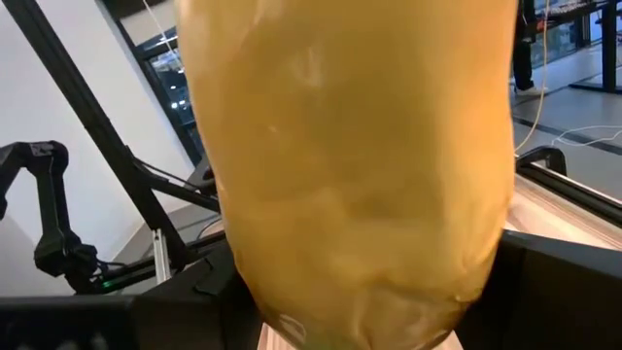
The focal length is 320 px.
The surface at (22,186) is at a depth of 231 centimetres.
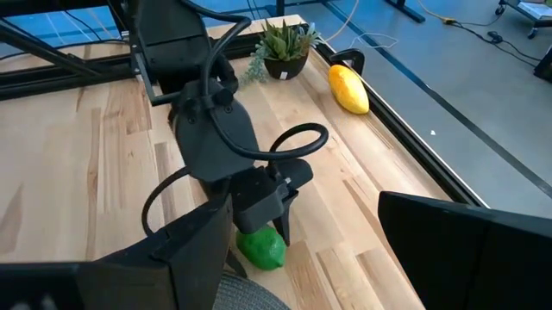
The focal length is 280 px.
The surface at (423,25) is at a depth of 275 centimetres.
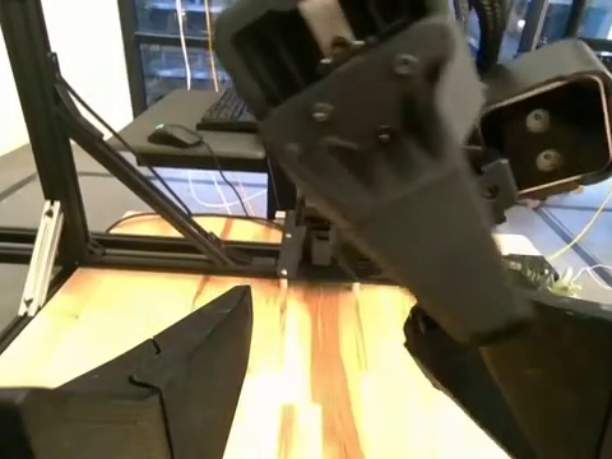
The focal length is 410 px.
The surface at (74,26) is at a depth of 287 centimetres.
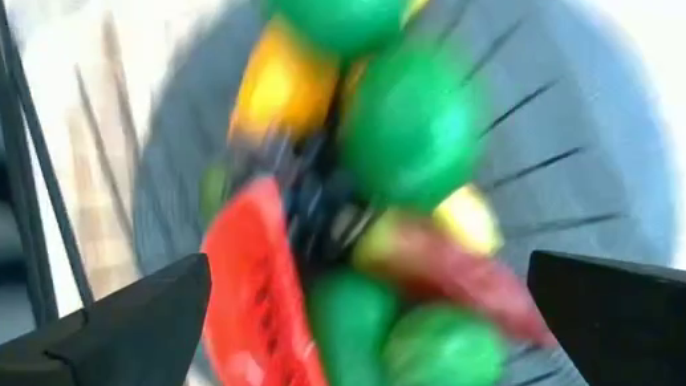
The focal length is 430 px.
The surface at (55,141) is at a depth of 32 centimetres.
